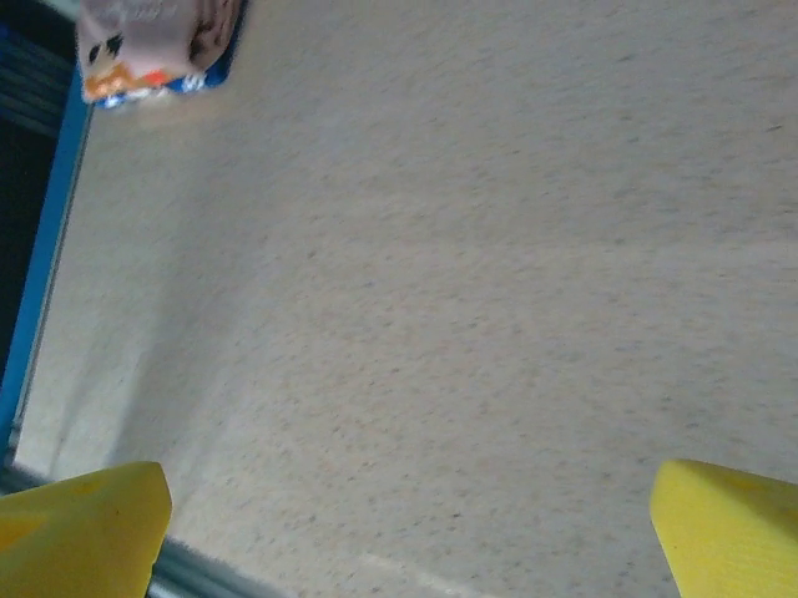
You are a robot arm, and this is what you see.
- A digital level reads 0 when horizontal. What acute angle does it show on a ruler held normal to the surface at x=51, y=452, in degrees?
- 90 deg
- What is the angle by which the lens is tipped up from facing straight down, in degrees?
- 32 deg
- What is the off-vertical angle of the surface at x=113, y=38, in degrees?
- 86 deg
